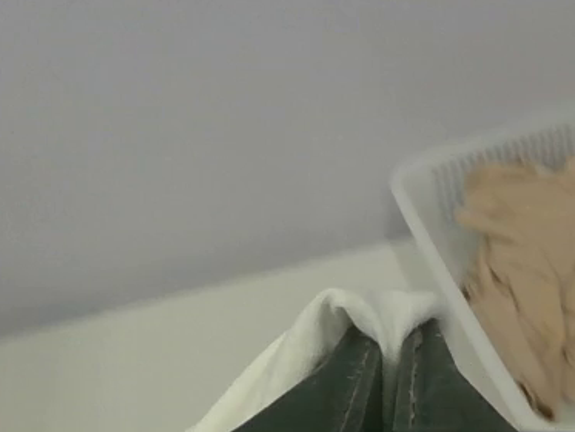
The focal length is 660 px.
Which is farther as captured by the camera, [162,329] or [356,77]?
[162,329]

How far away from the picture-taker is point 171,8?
583mm

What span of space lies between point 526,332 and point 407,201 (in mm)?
174

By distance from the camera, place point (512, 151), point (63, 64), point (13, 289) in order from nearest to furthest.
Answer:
point (63, 64), point (512, 151), point (13, 289)

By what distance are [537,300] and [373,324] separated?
49.6 centimetres

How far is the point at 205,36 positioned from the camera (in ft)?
1.97

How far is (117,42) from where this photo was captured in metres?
0.60

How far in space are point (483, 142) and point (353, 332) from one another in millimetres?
588

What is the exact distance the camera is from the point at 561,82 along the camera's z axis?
0.65m

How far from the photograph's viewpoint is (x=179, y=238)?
2.418 ft

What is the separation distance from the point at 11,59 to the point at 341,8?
0.911 ft

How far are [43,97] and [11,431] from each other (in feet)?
1.06

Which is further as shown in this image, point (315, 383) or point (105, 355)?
point (105, 355)

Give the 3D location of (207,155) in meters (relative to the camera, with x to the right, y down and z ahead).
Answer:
(-0.074, -0.058, 0.674)

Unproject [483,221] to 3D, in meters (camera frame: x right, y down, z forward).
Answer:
(0.196, 0.005, 0.642)

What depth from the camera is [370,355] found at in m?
0.11

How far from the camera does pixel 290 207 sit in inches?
28.40

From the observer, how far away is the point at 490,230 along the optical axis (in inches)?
24.83

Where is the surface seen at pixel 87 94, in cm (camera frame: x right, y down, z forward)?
(-17.1, -10.5, 62.9)

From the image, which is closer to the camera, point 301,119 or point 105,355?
point 301,119

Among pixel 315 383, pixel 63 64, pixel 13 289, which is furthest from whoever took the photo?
pixel 13 289

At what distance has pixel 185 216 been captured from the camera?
0.72 metres
